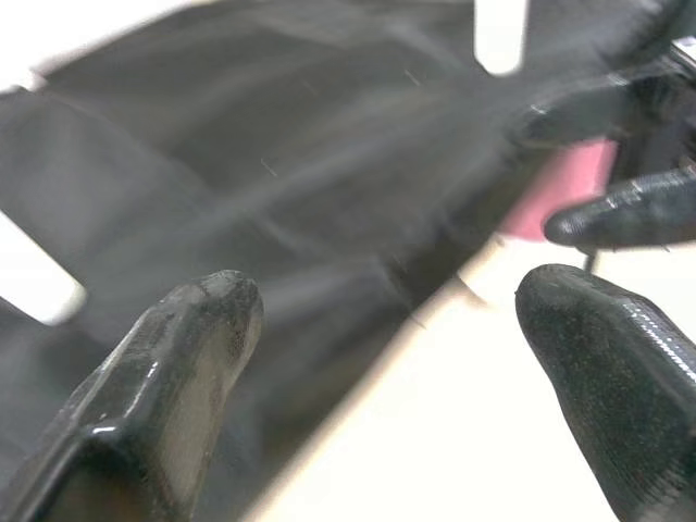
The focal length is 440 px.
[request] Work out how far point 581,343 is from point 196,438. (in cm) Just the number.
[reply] 6.6
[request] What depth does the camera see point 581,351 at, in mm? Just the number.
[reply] 78
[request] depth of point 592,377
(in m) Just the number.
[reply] 0.075
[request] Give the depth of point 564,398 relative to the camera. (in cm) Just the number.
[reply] 8.6
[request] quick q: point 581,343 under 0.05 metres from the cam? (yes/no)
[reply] No
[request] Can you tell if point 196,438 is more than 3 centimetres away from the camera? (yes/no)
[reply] Yes
